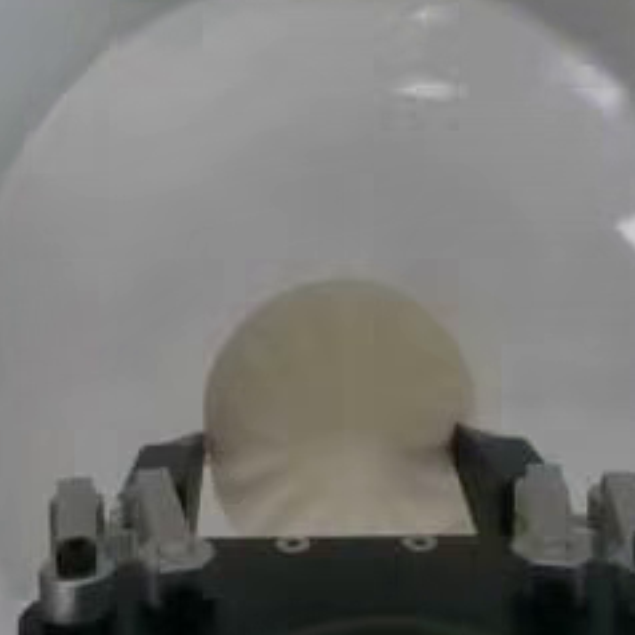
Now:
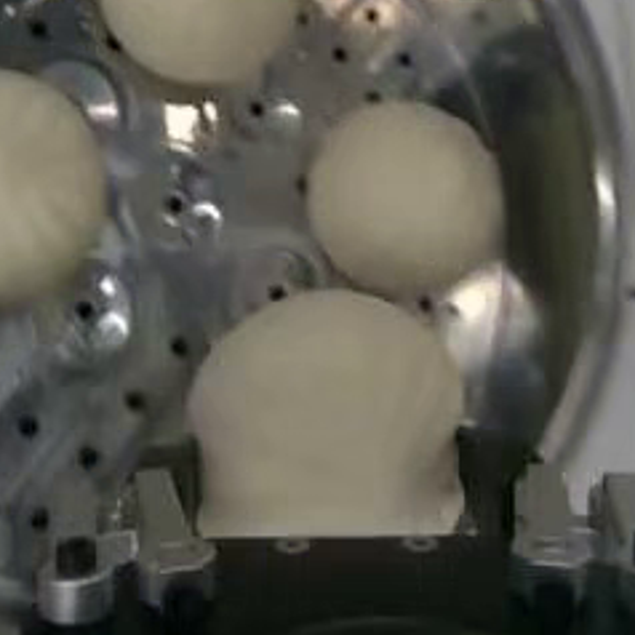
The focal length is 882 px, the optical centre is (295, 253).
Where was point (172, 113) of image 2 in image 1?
out of view
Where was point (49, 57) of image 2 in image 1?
out of view
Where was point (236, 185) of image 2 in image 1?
out of view
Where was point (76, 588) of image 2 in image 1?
on the gripper
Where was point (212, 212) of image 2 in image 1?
out of view
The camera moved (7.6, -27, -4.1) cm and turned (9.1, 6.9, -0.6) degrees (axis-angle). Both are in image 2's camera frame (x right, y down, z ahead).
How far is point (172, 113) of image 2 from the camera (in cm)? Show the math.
Match in image 1: out of view, so can't triangulate
Depth by eye ≈ 33.1 cm
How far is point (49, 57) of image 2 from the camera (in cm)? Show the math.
Match in image 1: out of view, so can't triangulate
Depth by eye ≈ 32.6 cm
